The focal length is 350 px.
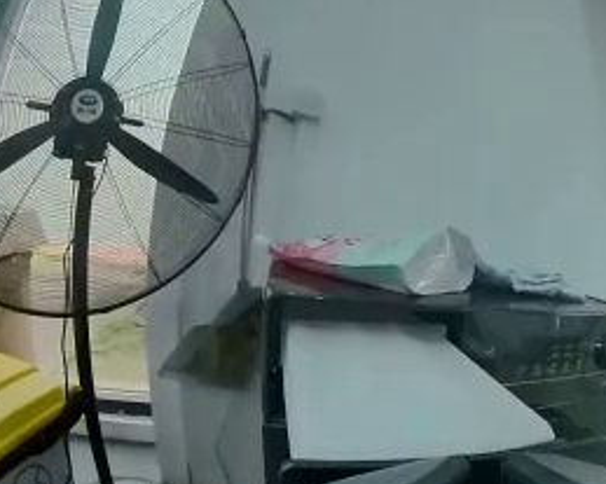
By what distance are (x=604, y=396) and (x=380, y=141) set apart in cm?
90.7

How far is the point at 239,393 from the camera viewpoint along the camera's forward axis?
846 mm

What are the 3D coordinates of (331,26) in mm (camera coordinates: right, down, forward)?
(37, -628, 1018)

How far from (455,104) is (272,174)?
60.9 cm

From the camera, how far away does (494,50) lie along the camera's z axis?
1053mm

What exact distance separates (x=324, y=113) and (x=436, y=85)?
1.210 ft

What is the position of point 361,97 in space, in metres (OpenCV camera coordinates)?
(0.147, -0.430, 1.042)

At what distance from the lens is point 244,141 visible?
2.982ft

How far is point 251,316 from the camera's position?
36.98 inches

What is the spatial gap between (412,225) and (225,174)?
0.553m

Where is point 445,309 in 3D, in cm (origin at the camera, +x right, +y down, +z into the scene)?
(14.4, 7.0, 34.6)

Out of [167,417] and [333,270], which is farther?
[167,417]

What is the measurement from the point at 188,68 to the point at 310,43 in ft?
1.121

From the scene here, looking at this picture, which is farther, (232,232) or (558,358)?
(232,232)

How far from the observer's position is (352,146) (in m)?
1.051

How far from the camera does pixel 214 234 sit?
0.886 metres

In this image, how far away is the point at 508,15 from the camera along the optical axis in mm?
1043

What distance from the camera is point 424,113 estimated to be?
105.7 cm

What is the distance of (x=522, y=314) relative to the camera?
1.134ft

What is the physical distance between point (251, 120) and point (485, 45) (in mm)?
816

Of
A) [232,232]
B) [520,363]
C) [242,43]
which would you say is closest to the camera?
[520,363]

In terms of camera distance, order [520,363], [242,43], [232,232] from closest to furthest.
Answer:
[520,363]
[242,43]
[232,232]

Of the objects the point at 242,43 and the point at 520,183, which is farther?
the point at 520,183
